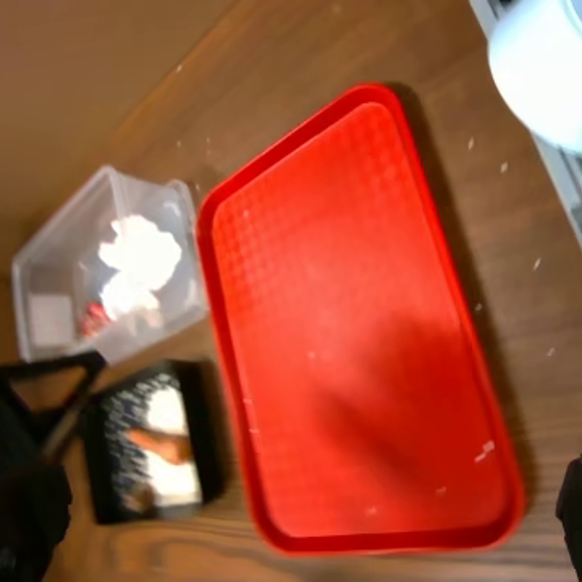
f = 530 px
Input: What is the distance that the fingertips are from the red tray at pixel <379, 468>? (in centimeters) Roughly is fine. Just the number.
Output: 40
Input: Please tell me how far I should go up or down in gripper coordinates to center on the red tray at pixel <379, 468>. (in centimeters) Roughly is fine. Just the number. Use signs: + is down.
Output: 27
